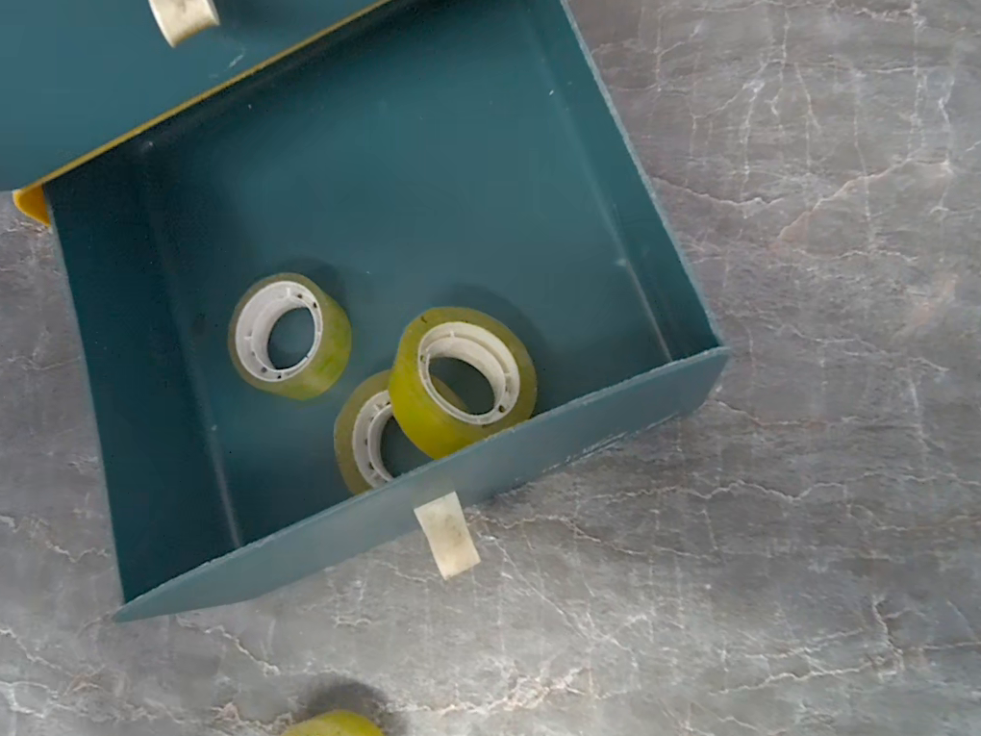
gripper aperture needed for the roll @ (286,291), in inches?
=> It's about 1.9 inches across.
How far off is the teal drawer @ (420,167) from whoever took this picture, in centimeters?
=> Close to 26.0 centimeters.
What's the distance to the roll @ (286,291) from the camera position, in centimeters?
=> Approximately 24.8 centimeters.
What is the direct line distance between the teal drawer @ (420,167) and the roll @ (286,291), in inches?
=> They're about 2.8 inches apart.
